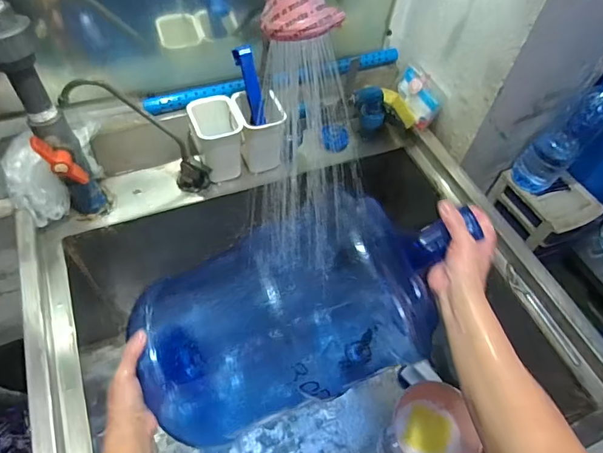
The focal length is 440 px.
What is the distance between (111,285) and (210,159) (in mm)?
480

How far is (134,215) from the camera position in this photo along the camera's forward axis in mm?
704

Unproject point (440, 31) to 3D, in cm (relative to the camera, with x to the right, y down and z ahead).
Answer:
(23.6, -33.2, 74.7)

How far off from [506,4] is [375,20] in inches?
12.30

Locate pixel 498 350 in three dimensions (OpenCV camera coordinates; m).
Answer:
(0.211, 0.133, 0.469)

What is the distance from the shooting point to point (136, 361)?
1.744ft

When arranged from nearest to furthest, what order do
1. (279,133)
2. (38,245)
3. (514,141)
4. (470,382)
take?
1. (470,382)
2. (38,245)
3. (279,133)
4. (514,141)

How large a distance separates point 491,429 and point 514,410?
29 mm

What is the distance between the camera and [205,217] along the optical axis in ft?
3.76

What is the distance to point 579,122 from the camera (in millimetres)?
754

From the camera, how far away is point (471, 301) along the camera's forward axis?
0.49m

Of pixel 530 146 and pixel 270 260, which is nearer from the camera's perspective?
pixel 270 260

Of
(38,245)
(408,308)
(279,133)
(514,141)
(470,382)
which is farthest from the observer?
(514,141)

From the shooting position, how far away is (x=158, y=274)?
108.4 cm

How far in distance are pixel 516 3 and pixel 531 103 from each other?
0.20 metres

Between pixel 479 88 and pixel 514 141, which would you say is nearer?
pixel 479 88

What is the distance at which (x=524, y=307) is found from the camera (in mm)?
656

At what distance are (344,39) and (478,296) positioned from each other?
708mm

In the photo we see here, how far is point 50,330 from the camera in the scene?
57.6 centimetres

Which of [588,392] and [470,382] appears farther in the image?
[588,392]

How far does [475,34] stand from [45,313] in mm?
741

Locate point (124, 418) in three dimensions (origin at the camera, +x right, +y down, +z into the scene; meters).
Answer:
(-0.201, 0.218, 0.498)

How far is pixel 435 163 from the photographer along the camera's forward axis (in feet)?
2.61
